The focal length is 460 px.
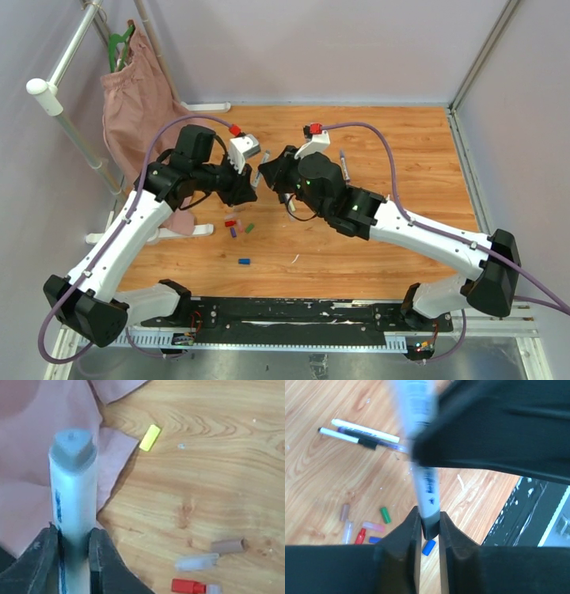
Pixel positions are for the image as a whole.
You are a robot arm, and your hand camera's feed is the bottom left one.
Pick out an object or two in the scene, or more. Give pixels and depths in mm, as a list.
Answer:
- white barrel (71,491): 126 mm

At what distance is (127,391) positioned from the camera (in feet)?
1.90

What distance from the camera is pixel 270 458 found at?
0.46 metres

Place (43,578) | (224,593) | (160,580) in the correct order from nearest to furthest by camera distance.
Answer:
1. (43,578)
2. (224,593)
3. (160,580)

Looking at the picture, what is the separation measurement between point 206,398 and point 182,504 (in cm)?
12.4

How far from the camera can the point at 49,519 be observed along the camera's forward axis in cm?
50.8

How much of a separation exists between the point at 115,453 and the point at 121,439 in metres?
0.02

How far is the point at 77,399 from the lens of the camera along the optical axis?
58.5 cm

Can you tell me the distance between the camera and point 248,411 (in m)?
0.49

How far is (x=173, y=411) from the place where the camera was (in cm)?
53.9

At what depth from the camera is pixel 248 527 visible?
1.458 ft

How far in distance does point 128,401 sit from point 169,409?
6.5 centimetres

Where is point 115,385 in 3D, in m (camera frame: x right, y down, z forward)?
(-0.035, -0.128, 0.582)

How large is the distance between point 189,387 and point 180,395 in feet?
0.05

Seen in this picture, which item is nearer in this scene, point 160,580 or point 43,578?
point 43,578

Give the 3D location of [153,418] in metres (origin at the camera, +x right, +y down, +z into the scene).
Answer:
(0.011, -0.081, 0.553)

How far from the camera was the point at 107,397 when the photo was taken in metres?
0.59
